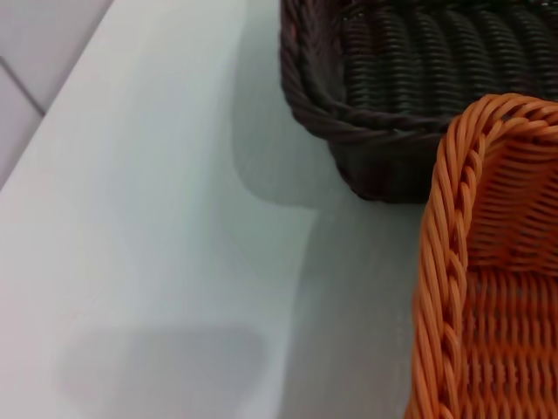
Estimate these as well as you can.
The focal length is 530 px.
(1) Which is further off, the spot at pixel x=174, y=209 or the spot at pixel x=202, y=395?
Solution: spot at pixel x=174, y=209
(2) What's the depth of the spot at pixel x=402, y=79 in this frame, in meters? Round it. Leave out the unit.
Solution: 0.44
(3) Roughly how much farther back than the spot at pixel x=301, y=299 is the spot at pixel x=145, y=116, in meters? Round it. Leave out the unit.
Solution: 0.09
